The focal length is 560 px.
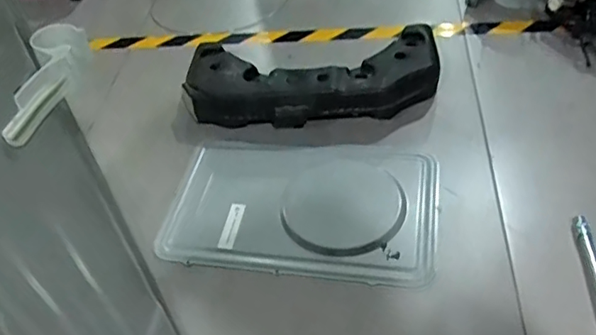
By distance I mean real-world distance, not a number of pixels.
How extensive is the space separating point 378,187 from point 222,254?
0.29 metres

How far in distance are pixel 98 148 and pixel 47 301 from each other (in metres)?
0.95

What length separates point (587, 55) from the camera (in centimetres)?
113.6

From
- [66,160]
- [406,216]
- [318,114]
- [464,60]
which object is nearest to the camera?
[66,160]

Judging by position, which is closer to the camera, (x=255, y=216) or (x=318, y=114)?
(x=255, y=216)

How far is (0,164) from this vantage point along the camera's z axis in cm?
25.3

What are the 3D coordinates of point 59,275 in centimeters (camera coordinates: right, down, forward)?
(-12.7, 5.8, 30.0)

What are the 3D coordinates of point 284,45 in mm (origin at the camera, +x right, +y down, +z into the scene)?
(-31, -278, 1285)

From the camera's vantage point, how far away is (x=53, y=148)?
0.30 meters

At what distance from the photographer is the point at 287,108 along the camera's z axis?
3.550ft

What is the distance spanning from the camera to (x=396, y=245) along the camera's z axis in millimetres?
880

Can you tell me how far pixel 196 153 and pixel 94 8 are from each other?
0.66 m

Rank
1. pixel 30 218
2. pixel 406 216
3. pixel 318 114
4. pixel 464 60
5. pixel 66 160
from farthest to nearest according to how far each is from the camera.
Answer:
1. pixel 464 60
2. pixel 318 114
3. pixel 406 216
4. pixel 66 160
5. pixel 30 218

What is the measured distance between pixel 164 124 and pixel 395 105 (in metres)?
0.47

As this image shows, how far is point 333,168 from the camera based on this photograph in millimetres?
1005

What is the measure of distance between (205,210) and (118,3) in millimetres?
762

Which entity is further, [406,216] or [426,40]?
[426,40]

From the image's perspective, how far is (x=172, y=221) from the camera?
97.2 centimetres

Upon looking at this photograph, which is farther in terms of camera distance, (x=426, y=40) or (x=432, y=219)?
(x=426, y=40)

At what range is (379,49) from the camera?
112.9cm

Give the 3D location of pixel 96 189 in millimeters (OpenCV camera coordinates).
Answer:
(-125, 13, 350)

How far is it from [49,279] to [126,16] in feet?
4.27

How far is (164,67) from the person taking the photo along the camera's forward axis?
4.037 ft
